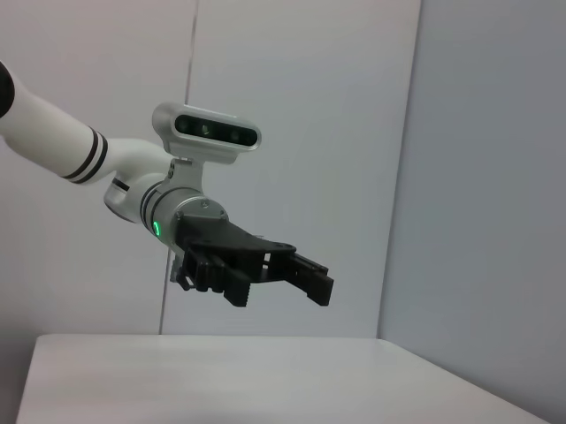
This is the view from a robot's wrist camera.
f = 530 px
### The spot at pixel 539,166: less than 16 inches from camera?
No

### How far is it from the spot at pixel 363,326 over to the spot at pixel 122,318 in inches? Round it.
17

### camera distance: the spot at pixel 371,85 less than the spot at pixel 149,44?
No

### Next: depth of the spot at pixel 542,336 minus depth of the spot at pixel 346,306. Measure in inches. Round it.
-11

